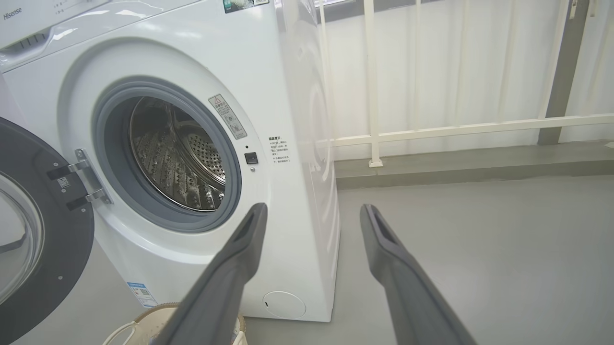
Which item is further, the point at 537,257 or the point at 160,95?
the point at 537,257

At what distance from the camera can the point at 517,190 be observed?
0.998 metres

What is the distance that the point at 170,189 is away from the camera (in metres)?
0.768

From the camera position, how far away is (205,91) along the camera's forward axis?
15.73 inches

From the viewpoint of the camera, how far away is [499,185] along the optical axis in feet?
3.474

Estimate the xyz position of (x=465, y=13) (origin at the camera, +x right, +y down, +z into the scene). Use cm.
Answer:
(67.7, -74.2, 96.1)

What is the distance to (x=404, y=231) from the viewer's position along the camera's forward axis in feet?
2.963

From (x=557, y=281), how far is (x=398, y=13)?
119.8cm

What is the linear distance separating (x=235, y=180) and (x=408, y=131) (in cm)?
112.5

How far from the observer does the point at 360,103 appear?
1.288 m

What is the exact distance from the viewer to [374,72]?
3.750ft

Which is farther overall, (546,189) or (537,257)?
(546,189)

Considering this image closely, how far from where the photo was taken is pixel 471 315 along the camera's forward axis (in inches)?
22.31

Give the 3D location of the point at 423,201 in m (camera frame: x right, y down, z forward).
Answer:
(0.534, 0.055, 1.056)

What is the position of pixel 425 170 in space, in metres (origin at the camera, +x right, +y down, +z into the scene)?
(0.602, -0.095, 1.178)

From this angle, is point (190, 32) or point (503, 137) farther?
point (503, 137)

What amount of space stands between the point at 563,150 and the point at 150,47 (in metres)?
1.707

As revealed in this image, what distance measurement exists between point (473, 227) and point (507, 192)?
13.00 inches

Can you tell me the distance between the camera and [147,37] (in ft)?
1.182

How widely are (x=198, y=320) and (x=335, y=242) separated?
0.735 m

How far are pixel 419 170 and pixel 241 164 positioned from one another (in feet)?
3.340

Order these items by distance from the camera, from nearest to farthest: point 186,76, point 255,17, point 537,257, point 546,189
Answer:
point 255,17
point 186,76
point 537,257
point 546,189

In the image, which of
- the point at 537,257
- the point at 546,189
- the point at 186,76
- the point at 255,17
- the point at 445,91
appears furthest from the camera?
the point at 445,91
